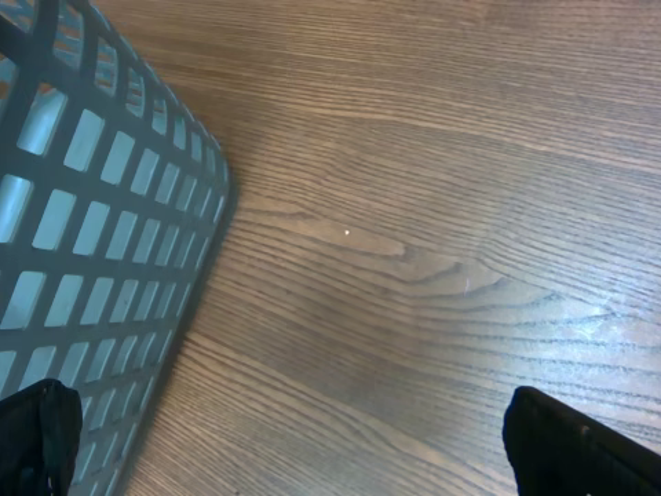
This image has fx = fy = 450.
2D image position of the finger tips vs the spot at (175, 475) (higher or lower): higher
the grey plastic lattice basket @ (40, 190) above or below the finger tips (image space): above
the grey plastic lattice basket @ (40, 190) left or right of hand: left
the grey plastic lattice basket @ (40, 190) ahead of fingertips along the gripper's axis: 10 cm
